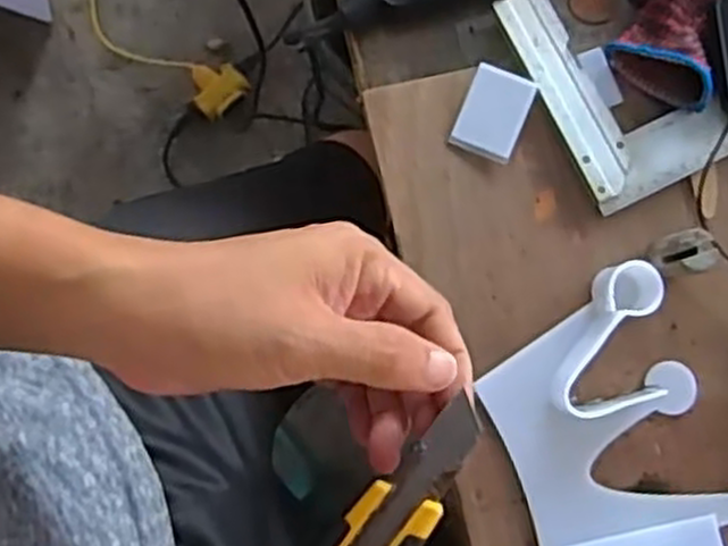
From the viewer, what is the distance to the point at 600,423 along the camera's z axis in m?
0.520

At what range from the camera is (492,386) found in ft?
1.726

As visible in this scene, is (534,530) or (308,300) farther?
(534,530)

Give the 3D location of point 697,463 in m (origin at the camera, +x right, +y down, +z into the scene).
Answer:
(0.198, 0.111, 0.526)

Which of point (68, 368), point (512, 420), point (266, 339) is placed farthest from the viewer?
point (512, 420)

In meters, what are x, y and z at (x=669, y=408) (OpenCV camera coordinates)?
(0.181, 0.078, 0.522)

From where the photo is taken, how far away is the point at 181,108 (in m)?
1.276

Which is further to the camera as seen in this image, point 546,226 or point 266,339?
point 546,226

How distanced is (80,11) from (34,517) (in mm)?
1092

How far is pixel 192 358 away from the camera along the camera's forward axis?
0.319 m

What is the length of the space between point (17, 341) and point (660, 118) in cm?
38.6

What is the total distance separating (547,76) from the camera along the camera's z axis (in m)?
0.530

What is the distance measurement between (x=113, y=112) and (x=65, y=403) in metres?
0.903

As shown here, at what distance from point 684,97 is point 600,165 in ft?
0.225

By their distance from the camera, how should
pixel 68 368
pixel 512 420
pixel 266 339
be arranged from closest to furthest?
1. pixel 266 339
2. pixel 68 368
3. pixel 512 420

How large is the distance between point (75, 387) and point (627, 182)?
13.20 inches

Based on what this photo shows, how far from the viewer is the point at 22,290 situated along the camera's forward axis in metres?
0.322

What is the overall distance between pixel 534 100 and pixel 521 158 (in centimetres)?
3.7

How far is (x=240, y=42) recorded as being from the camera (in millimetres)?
1294

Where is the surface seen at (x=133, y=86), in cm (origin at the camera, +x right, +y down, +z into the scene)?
(-34.3, -27.9, 128.8)

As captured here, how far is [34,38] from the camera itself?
130.0 cm

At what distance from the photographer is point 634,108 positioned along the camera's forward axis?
539 millimetres
